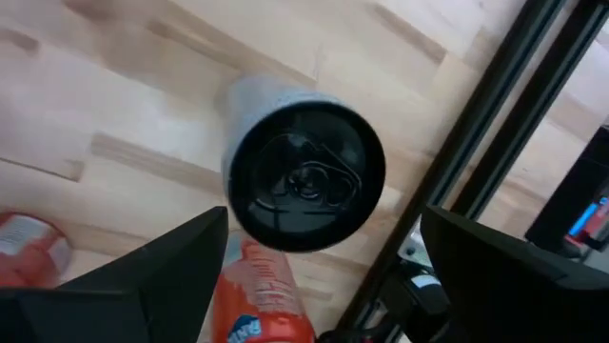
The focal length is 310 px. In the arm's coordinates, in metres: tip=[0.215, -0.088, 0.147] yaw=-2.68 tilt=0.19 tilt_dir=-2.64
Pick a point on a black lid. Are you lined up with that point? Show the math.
Black lid: pixel (307, 171)
Where the gripper would land: (330, 217)
Offset right in the image ~ -0.008 m
Offset up in the image ~ 0.017 m
Image right, in the arm's axes = (cos(yaw), sin(yaw)) = (cos(-2.68), sin(-2.68)) = (-0.895, -0.445)
Image up, in the arm's axes = (-sin(yaw), cos(yaw)) = (0.445, -0.895)
Move = offset right * image right + offset up * image up = -0.008 * (-0.895, -0.445) + 0.017 * (0.445, -0.895) = (0.015, -0.012) m
Goal = tip + move = (0.215, -0.088) + (0.015, -0.012) = (0.230, -0.100) m
Length of the move = sqrt(0.015**2 + (-0.012)**2) = 0.019 m
Lined up (within 0.02 m)? 0.019 < 0.02, so yes
